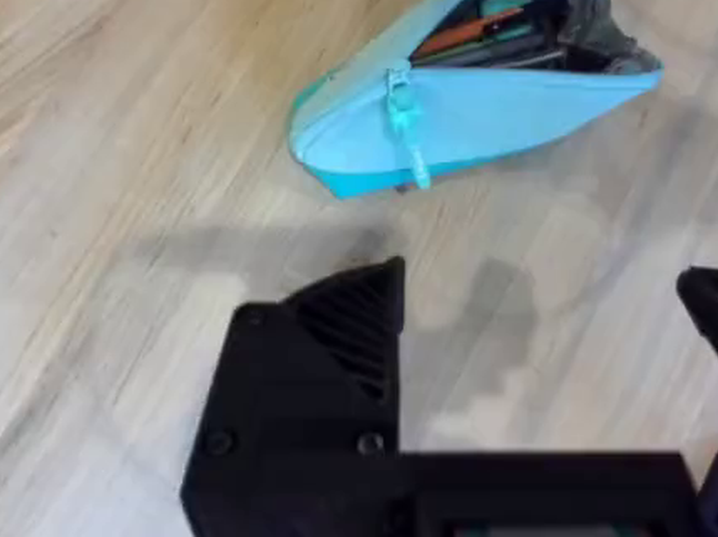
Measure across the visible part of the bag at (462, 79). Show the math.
Actual size ≈ 23.2 cm
Endpoints: (305, 165), (608, 1)
Size in pixels = √((608 - 305)² + (165 - 1)²) = 345 px
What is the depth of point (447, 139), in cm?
37.9
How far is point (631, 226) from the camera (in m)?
0.450
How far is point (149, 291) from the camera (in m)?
0.383
